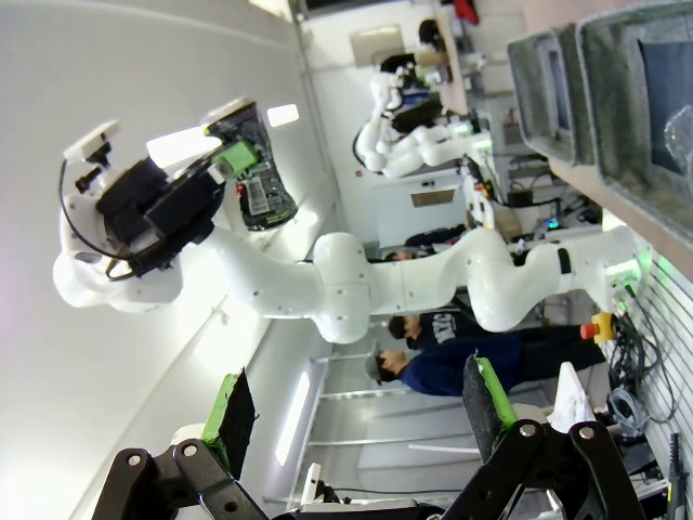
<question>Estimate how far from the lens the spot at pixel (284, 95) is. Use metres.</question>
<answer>That's 4.508 m.</answer>
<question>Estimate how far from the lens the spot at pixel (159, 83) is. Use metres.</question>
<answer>That's 2.222 m.</answer>
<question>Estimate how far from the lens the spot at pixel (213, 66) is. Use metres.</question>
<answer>That's 2.936 m.</answer>
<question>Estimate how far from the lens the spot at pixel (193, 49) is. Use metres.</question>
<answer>That's 2.629 m.</answer>
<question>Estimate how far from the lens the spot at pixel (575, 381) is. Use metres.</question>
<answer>That's 0.931 m.</answer>
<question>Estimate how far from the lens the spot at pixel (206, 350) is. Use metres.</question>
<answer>That's 2.408 m.</answer>
